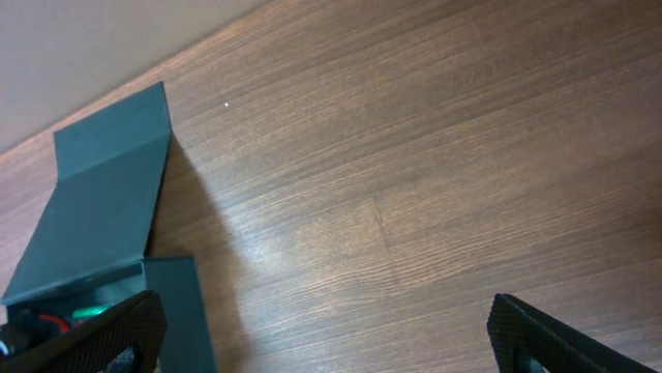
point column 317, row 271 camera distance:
36 centimetres
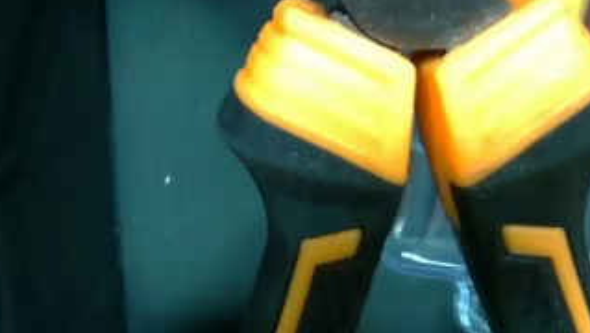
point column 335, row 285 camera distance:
7 centimetres
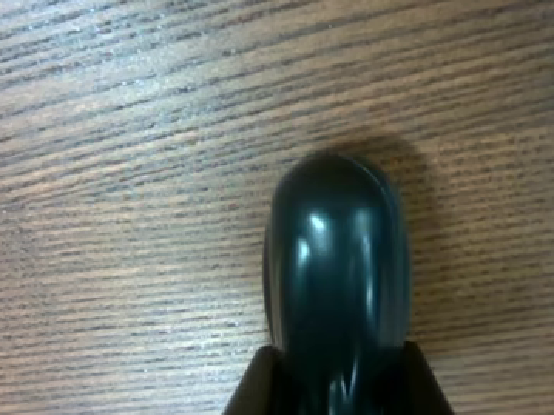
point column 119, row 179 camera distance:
9 centimetres
